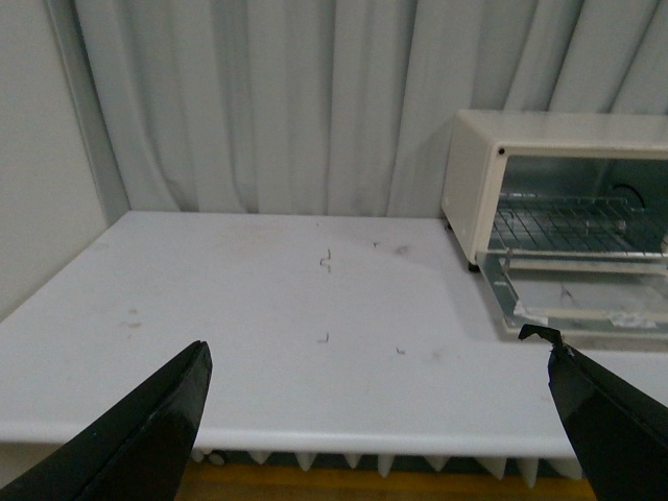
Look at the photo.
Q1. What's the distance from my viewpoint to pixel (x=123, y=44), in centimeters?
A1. 60.4 cm

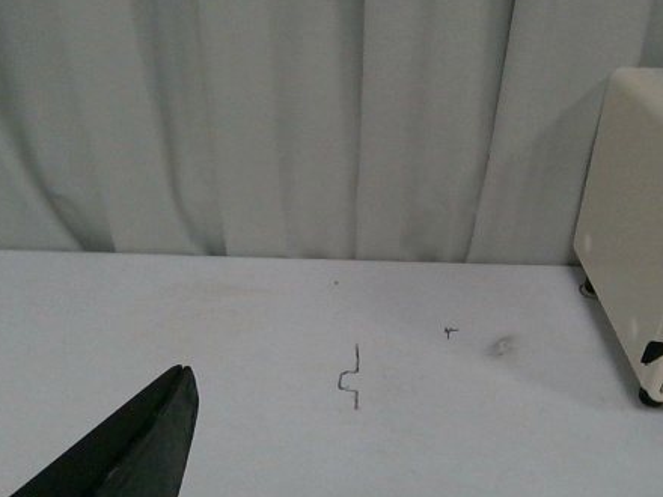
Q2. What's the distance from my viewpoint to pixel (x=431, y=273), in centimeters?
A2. 57.5 cm

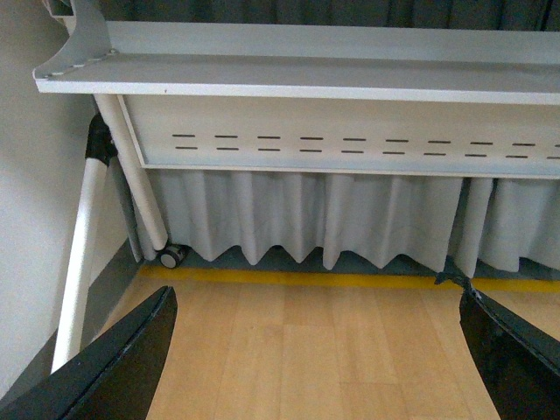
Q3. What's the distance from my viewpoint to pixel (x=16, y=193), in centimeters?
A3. 61.0 cm

